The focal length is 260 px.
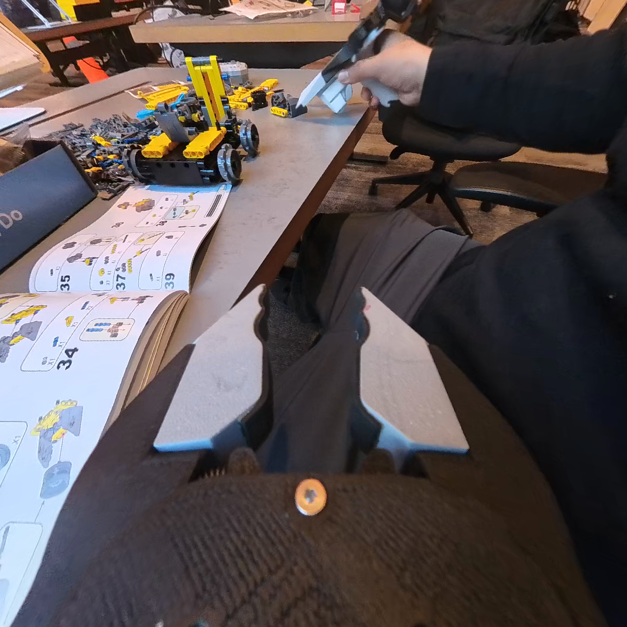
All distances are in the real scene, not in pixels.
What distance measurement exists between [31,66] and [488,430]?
84.9 centimetres

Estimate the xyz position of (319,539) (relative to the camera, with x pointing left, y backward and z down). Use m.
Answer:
(-0.001, -0.045, 0.038)

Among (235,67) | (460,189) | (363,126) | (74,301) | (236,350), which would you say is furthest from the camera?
(235,67)

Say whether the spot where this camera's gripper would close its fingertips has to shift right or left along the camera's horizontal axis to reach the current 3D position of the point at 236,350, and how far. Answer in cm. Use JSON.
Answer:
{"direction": "left", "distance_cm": 2.6}

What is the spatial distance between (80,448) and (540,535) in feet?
0.555

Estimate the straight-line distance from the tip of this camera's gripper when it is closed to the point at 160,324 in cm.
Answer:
10.3

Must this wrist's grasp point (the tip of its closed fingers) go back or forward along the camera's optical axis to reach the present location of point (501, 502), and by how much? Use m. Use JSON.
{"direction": "back", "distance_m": 0.100}

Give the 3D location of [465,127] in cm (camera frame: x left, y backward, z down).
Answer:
(-20.7, -35.9, -25.5)

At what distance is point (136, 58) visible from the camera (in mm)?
2104

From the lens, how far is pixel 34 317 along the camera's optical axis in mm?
164

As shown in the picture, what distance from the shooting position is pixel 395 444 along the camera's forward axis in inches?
2.54

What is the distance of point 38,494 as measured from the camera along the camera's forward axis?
115mm

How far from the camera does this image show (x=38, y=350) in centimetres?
14.9

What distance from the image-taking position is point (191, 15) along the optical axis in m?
0.829

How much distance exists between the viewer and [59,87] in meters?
3.492

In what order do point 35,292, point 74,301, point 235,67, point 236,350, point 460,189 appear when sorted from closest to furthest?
1. point 236,350
2. point 74,301
3. point 35,292
4. point 460,189
5. point 235,67

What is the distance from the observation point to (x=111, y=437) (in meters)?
0.064

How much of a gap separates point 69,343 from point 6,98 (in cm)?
542.7

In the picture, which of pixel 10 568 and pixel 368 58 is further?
pixel 368 58

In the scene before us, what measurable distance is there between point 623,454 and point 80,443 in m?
0.232

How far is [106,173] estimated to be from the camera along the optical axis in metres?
0.331

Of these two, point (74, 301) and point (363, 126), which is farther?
point (363, 126)

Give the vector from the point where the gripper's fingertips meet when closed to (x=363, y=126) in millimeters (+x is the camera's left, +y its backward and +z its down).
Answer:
(-88, -306, -311)

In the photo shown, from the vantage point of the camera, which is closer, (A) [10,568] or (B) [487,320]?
(A) [10,568]

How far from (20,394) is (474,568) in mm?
201

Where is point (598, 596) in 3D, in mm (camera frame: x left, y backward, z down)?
(-117, -108, 117)

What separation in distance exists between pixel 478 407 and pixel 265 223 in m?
0.237
